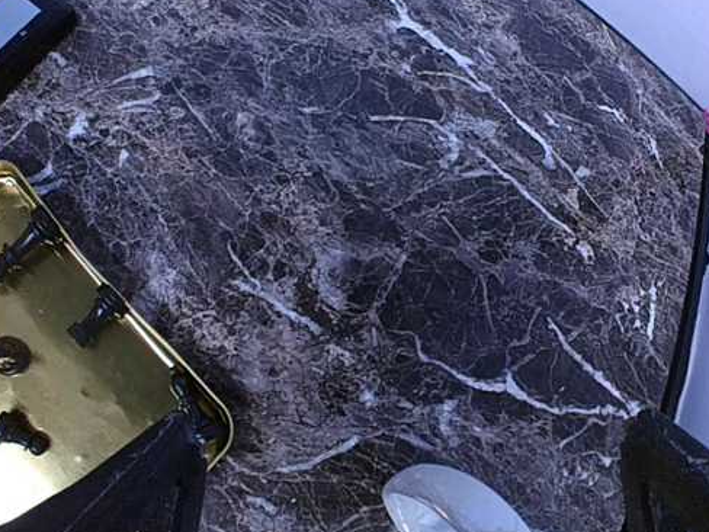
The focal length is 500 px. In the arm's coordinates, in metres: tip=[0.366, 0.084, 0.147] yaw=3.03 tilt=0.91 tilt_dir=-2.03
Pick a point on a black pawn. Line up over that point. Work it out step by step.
Black pawn: pixel (109, 308)
Going straight down, the gripper lands at: (295, 411)
Offset right in the image ≈ -0.087 m
Offset up in the image ≈ 0.037 m
Image right, in the arm's axes = (cos(yaw), sin(yaw)) = (cos(3.03), sin(3.03)) = (-0.994, 0.111)
Image up, in the arm's axes = (-sin(yaw), cos(yaw)) = (-0.111, -0.994)
Move = offset right × image right + offset up × image up = -0.087 × (-0.994, 0.111) + 0.037 × (-0.111, -0.994) = (0.082, -0.046) m
Target = tip + move = (0.366, 0.084) + (0.082, -0.046) = (0.448, 0.038) m
Distance to move = √(0.082² + (-0.046)²) = 0.094 m
Lined up before the move (within 0.02 m)? 0.094 ≥ 0.02, so no
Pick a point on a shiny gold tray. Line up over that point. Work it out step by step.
Shiny gold tray: pixel (93, 397)
Going straight down, the gripper lands at: (295, 411)
Offset right in the image ≈ -0.093 m
Offset up in the image ≈ -0.002 m
Image right, in the arm's axes = (cos(yaw), sin(yaw)) = (cos(3.03), sin(3.03)) = (-0.994, 0.111)
Image up, in the arm's axes = (-sin(yaw), cos(yaw)) = (-0.111, -0.994)
Move = offset right × image right + offset up × image up = -0.093 × (-0.994, 0.111) + (-0.002) × (-0.111, -0.994) = (0.093, -0.008) m
Target = tip + move = (0.366, 0.084) + (0.093, -0.008) = (0.459, 0.076) m
Distance to move = √(0.093² + (-0.008)²) = 0.093 m
Lined up before the move (within 0.02 m)? 0.093 ≥ 0.02, so no
